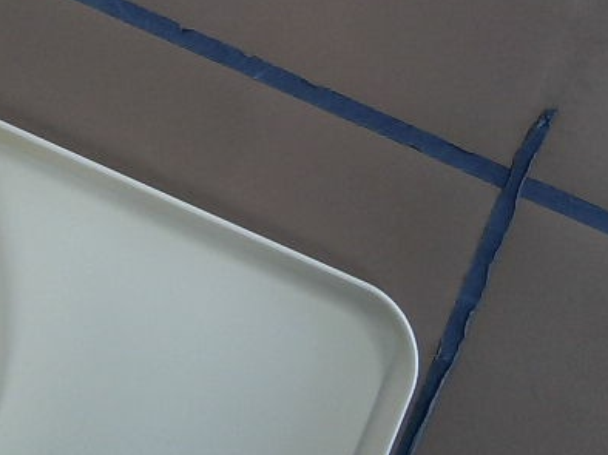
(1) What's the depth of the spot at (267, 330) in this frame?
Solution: Looks like 0.311 m.
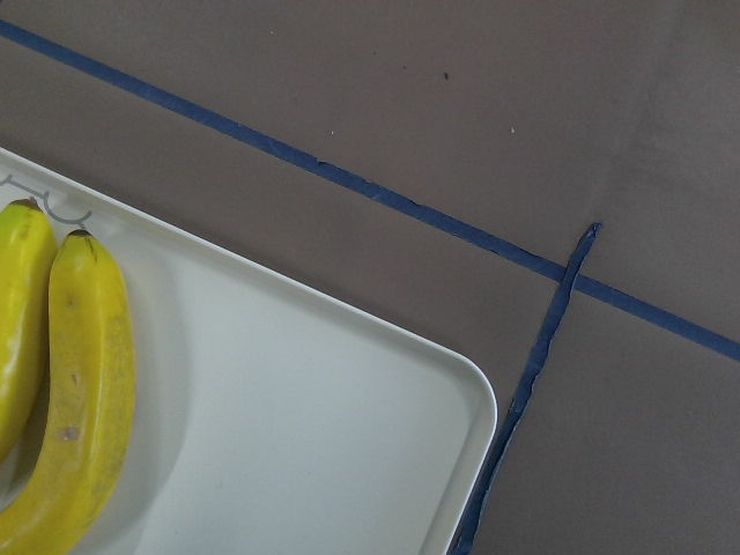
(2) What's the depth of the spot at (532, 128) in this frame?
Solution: Looks like 0.333 m.
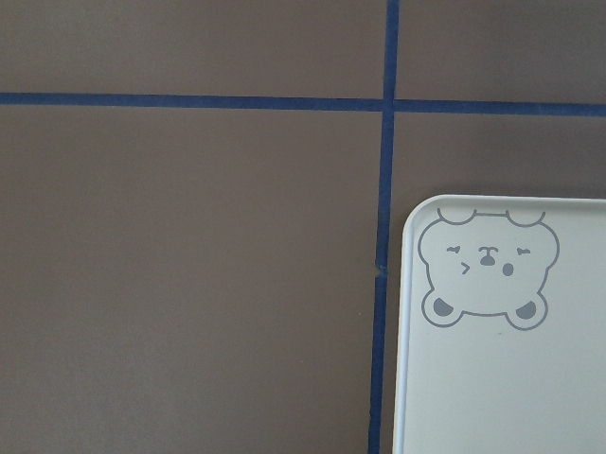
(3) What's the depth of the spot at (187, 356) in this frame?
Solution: Looks like 0.380 m.
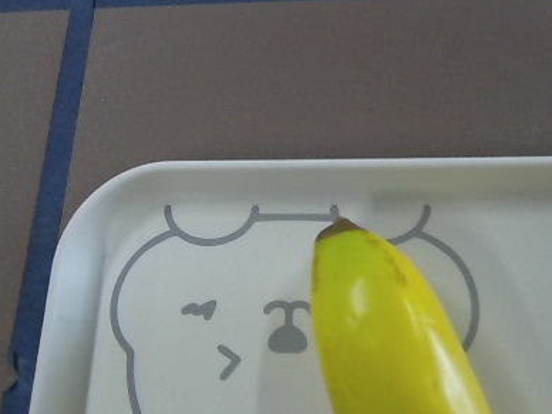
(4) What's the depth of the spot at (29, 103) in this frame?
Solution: Looks like 0.246 m.
